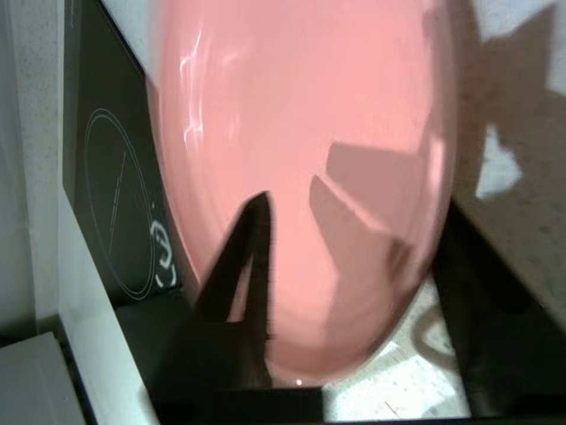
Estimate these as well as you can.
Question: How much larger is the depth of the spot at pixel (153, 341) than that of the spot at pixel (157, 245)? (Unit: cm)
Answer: 6 centimetres

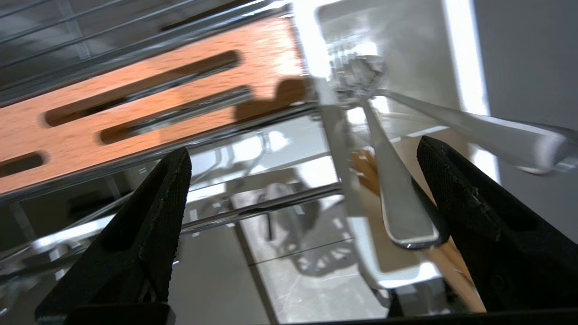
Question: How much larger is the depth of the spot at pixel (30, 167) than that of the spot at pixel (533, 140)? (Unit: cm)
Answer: 6 centimetres

